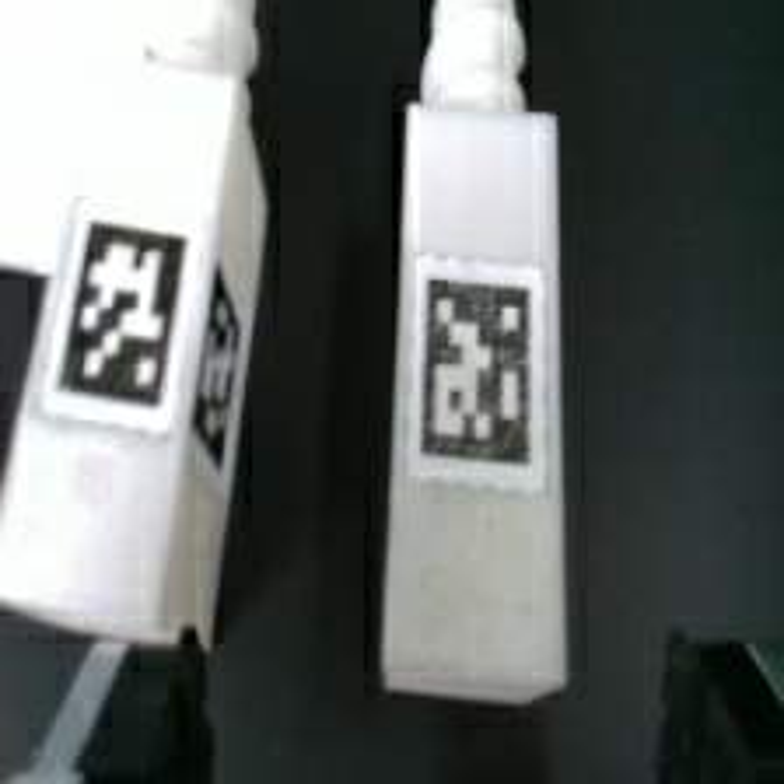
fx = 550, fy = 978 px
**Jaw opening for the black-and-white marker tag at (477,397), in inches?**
0.9 in

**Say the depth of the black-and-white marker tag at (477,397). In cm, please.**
9.8 cm

